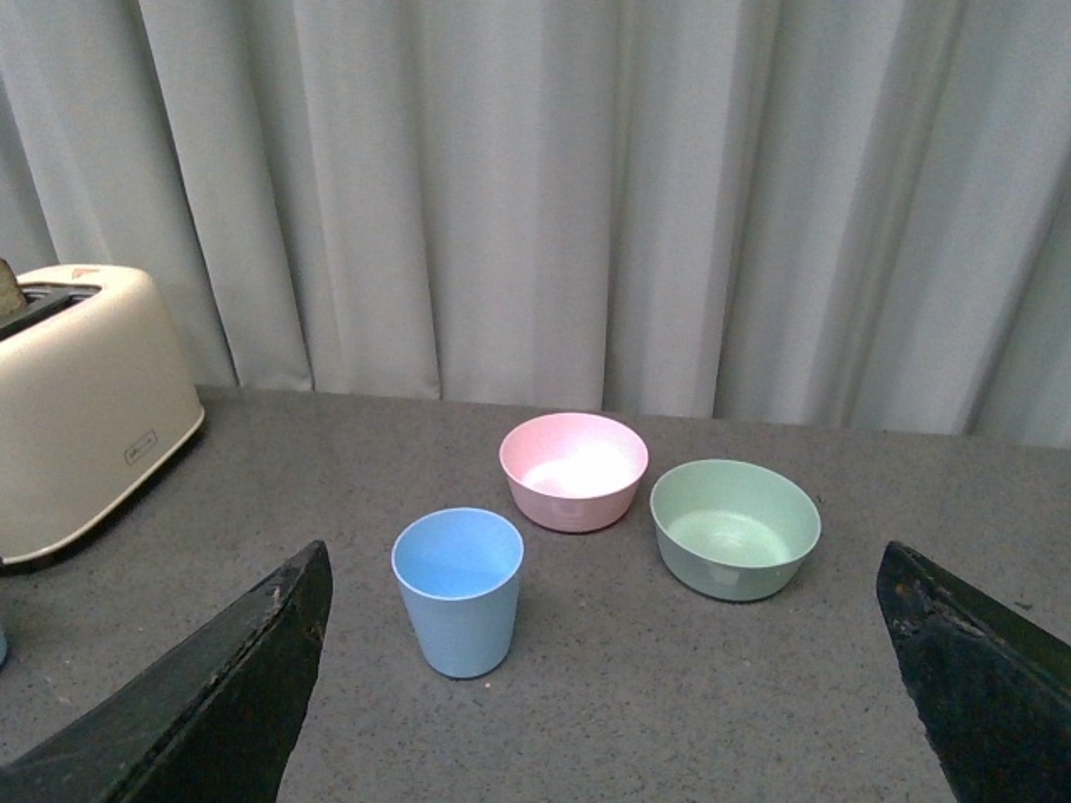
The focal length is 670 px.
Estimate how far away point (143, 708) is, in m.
0.066
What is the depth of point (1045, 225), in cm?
56.0
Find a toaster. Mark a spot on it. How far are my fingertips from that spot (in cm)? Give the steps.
Where the fingertips would meet: at (588, 559), depth ≈ 10.0 cm
Toaster: at (97, 393), depth ≈ 51.5 cm
Forward = object depth - fingertip depth = 51.5 - 10.0 = 41.5 cm
Right of the fingertips ≈ -35.0 cm
Down from the fingertips ≈ -3.5 cm
Straight-line distance = √(forward² + right² + down²) = √(41.5² + (-35.0)² + (-3.5)²) = 54.4 cm
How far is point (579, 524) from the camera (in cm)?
51.5
